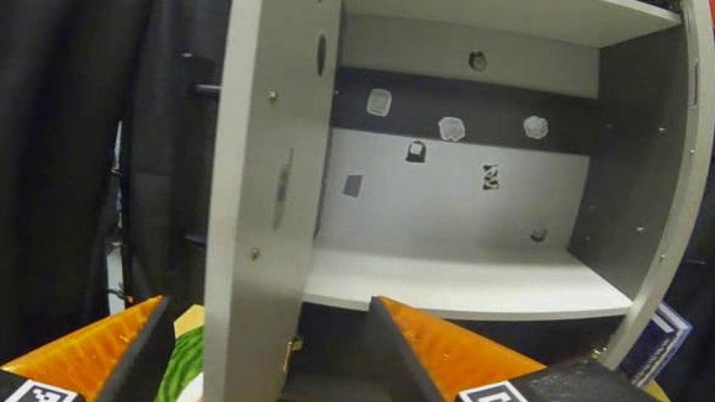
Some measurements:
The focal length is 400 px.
- depth reading for the cabinet seen at column 471, row 281: 55.4 cm
- depth reading for the point at column 0, row 67: 31.2 cm
- depth reading for the point at column 349, row 132: 68.0 cm
- depth reading for the point at column 20, row 189: 40.0 cm
- depth reading for the point at column 95, row 255: 61.8 cm
